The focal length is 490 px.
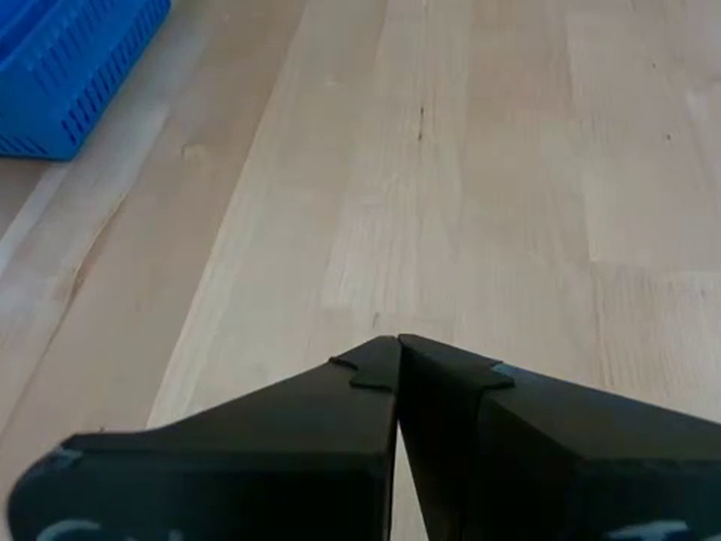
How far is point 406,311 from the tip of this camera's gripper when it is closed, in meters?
0.067

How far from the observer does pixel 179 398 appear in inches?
6.39

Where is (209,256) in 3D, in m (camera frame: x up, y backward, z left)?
(0.006, -0.195, 0.061)

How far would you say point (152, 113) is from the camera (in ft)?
0.812

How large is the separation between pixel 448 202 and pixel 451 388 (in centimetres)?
14.3

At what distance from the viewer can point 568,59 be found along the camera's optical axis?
0.249m

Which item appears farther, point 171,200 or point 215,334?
point 171,200

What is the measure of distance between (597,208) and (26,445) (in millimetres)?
225

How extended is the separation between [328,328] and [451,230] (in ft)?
0.208

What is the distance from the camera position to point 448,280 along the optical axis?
182 mm

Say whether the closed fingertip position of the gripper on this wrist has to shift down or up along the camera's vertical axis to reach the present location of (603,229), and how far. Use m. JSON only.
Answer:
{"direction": "up", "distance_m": 0.036}

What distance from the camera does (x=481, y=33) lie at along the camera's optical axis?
267mm

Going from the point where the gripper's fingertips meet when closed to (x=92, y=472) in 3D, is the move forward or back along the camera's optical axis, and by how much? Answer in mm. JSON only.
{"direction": "back", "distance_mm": 76}

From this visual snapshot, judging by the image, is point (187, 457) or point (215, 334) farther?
point (215, 334)

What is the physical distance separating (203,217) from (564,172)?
0.507 ft

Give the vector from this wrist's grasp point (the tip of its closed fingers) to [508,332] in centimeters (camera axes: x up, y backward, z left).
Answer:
(-0.1, -5.9, -4.3)

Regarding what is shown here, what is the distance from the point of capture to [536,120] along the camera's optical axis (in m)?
0.225

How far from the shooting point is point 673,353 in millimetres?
160

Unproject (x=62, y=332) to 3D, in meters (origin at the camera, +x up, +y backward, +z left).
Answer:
(-0.023, -0.179, 0.112)

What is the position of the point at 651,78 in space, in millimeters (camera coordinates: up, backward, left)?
(93, -236, -141)

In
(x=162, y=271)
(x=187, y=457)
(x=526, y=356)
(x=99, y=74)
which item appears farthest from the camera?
(x=99, y=74)

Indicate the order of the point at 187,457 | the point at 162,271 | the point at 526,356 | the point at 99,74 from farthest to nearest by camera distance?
the point at 99,74, the point at 162,271, the point at 526,356, the point at 187,457

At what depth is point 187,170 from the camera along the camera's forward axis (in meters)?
0.223

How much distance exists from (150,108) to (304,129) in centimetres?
8.5

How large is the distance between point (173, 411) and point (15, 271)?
0.328ft

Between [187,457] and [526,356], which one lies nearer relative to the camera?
[187,457]

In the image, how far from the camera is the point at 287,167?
219mm
